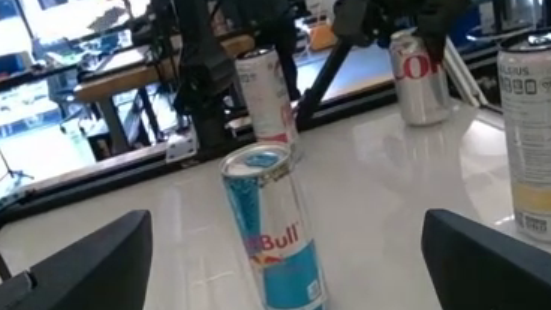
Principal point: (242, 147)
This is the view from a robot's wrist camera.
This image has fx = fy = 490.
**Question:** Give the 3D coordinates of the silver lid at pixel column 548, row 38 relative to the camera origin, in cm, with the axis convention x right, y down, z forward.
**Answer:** 21.6, -7.7, 34.0

